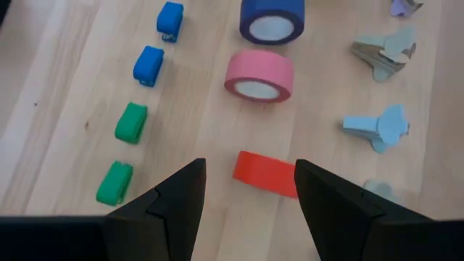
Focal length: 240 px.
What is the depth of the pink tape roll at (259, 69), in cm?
20.1
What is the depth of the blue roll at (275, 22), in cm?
21.4
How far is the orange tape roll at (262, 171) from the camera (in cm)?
18.4
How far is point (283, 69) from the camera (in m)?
0.19
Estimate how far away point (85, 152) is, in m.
0.23
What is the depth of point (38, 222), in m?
0.03
